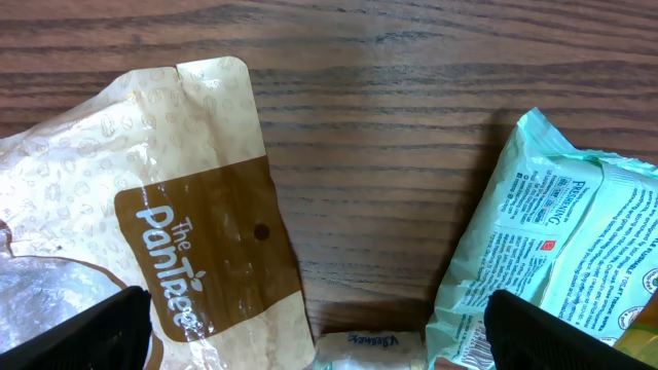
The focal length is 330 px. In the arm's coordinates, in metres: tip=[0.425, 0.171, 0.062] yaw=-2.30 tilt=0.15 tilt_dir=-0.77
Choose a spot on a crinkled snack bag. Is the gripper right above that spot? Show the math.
Crinkled snack bag: pixel (138, 196)
Going straight down, the gripper lands at: (325, 219)
Offset right in the picture ~ -0.073 m
Offset up in the picture ~ 0.019 m
Picture right, in the arm's axes = (cos(yaw), sin(yaw)) = (cos(-2.30), sin(-2.30)) = (-0.666, -0.746)
Picture up, in the arm's axes = (-sin(yaw), cos(yaw)) = (0.746, -0.666)
Move = offset right * picture right + offset up * picture up = -0.073 * (-0.666, -0.746) + 0.019 * (0.746, -0.666) = (0.063, 0.042) m
Target = tip + move = (0.425, 0.171) + (0.063, 0.042) = (0.488, 0.213) m
Length of the move = sqrt(0.063**2 + 0.042**2) = 0.076 m
Lined up (within 0.02 m)? 0.076 >= 0.02, so no
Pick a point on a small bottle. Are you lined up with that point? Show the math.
Small bottle: pixel (635, 343)
Going straight down, the gripper lands at: (325, 219)
Offset right in the picture ~ 0.131 m
Offset up in the picture ~ -0.044 m
Picture right, in the arm's axes = (cos(yaw), sin(yaw)) = (cos(-2.30), sin(-2.30)) = (-0.666, -0.746)
Picture up, in the arm's axes = (-sin(yaw), cos(yaw)) = (0.746, -0.666)
Move = offset right * picture right + offset up * picture up = 0.131 * (-0.666, -0.746) + (-0.044) * (0.746, -0.666) = (-0.120, -0.068) m
Target = tip + move = (0.425, 0.171) + (-0.120, -0.068) = (0.305, 0.103) m
Length of the move = sqrt((-0.120)**2 + (-0.068)**2) = 0.138 m
Lined up (within 0.02 m)? 0.138 >= 0.02, so no
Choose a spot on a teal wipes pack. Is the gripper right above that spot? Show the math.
Teal wipes pack: pixel (558, 243)
Going straight down, the gripper lands at: (325, 219)
Offset right in the picture ~ 0.090 m
Offset up in the picture ~ 0.003 m
Picture right, in the arm's axes = (cos(yaw), sin(yaw)) = (cos(-2.30), sin(-2.30)) = (-0.666, -0.746)
Picture up, in the arm's axes = (-sin(yaw), cos(yaw)) = (0.746, -0.666)
Move = offset right * picture right + offset up * picture up = 0.090 * (-0.666, -0.746) + 0.003 * (0.746, -0.666) = (-0.058, -0.069) m
Target = tip + move = (0.425, 0.171) + (-0.058, -0.069) = (0.367, 0.102) m
Length of the move = sqrt((-0.058)**2 + (-0.069)**2) = 0.090 m
Lined up (within 0.02 m)? 0.090 >= 0.02, so no
